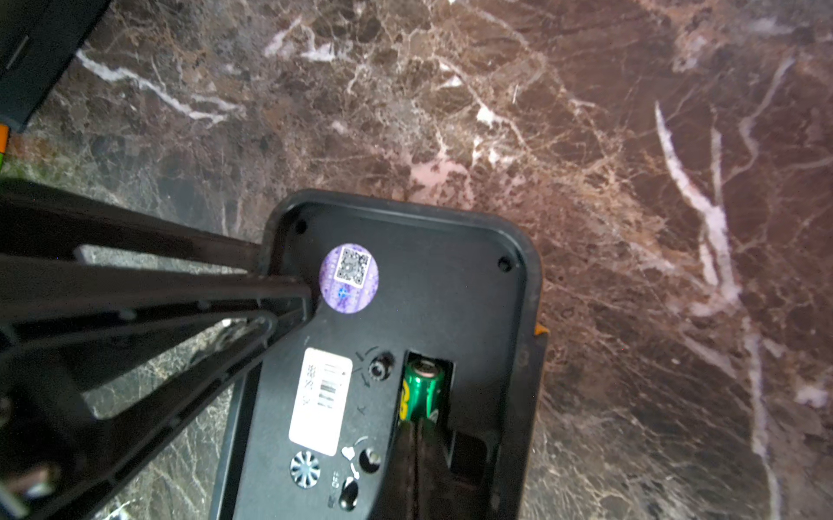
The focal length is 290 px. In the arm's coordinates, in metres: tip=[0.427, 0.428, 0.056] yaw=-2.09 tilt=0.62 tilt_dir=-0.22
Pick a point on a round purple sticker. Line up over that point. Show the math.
Round purple sticker: at (348, 278)
Going straight down, the gripper lands at: (432, 398)
Error right in the image ~ -0.025 m
Error up in the image ~ 0.047 m
Image right, in the arm's axes = (cos(yaw), sin(yaw)) = (cos(-2.09), sin(-2.09)) = (-0.496, -0.868)
Image up, in the arm's axes = (-sin(yaw), cos(yaw)) = (0.868, -0.496)
Move = error right * image right + error up * image up = -0.025 * (-0.496, -0.868) + 0.047 * (0.868, -0.496) = (0.053, -0.002) m
Goal = tip + move = (0.427, 0.428) + (0.053, -0.002) = (0.480, 0.426) m
Length of the move = sqrt(0.053**2 + (-0.002)**2) = 0.053 m
Already lined up (within 0.02 m)? 0.053 >= 0.02, so no
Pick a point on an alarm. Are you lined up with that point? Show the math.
Alarm: at (428, 278)
Going straight down, the gripper lands at: (432, 398)
Error right in the image ~ 0.005 m
Error up in the image ~ 0.046 m
Image right, in the arm's axes = (cos(yaw), sin(yaw)) = (cos(-2.09), sin(-2.09)) = (-0.496, -0.868)
Image up, in the arm's axes = (-sin(yaw), cos(yaw)) = (0.868, -0.496)
Move = error right * image right + error up * image up = 0.005 * (-0.496, -0.868) + 0.046 * (0.868, -0.496) = (0.037, -0.027) m
Goal = tip + move = (0.427, 0.428) + (0.037, -0.027) = (0.464, 0.401) m
Length of the move = sqrt(0.037**2 + (-0.027)**2) = 0.046 m
Lined up (within 0.02 m)? 0.046 >= 0.02, so no
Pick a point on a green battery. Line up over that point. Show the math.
Green battery: at (421, 387)
Going straight down, the gripper lands at: (432, 398)
Error right in the image ~ 0.002 m
Error up in the image ~ 0.014 m
Image right, in the arm's axes = (cos(yaw), sin(yaw)) = (cos(-2.09), sin(-2.09)) = (-0.496, -0.868)
Image up, in the arm's axes = (-sin(yaw), cos(yaw)) = (0.868, -0.496)
Move = error right * image right + error up * image up = 0.002 * (-0.496, -0.868) + 0.014 * (0.868, -0.496) = (0.011, -0.009) m
Goal = tip + move = (0.427, 0.428) + (0.011, -0.009) = (0.438, 0.419) m
Length of the move = sqrt(0.011**2 + (-0.009)**2) = 0.014 m
Already lined up (within 0.02 m)? 0.014 < 0.02, so yes
